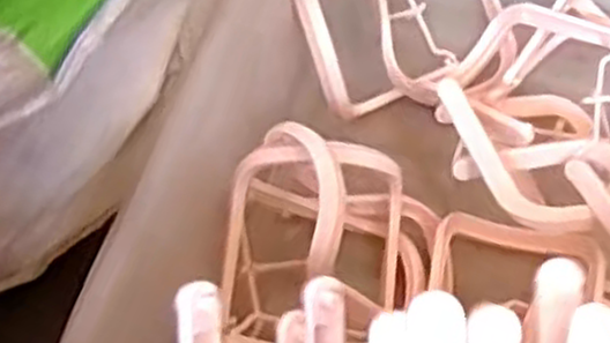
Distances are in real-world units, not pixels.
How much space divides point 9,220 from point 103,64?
0.526ft

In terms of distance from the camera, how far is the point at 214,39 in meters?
0.79

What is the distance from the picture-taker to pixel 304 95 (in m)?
1.01

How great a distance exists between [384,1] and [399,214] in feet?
0.88

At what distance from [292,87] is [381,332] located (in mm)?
657

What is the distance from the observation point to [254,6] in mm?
819

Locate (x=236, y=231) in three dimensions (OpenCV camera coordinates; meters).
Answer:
(-0.063, 0.057, 0.838)

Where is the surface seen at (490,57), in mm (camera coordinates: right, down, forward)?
(217, -134, 1002)

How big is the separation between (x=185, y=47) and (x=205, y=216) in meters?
0.19

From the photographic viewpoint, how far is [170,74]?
877mm

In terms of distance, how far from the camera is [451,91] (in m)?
0.81

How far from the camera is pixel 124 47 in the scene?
82.1 cm

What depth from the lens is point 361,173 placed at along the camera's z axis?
0.95 meters

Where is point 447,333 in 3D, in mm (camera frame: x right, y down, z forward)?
(57, 64, 342)

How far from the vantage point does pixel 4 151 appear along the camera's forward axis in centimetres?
80.8

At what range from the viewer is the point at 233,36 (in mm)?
798

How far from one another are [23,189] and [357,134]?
37.0 centimetres
